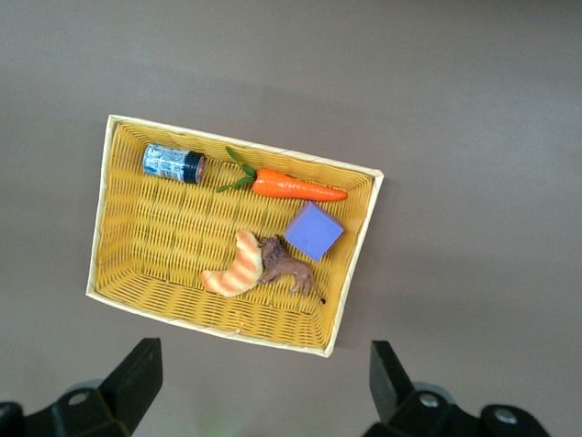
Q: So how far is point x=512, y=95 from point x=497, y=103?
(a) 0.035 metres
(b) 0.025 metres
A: b
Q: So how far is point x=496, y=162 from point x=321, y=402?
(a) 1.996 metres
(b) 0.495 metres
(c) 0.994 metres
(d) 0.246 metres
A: b
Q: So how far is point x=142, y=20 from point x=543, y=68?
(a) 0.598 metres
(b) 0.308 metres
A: a
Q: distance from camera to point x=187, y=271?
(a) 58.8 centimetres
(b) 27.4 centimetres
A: a
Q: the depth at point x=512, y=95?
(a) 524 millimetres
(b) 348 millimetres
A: a
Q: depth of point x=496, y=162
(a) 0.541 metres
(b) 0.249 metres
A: a
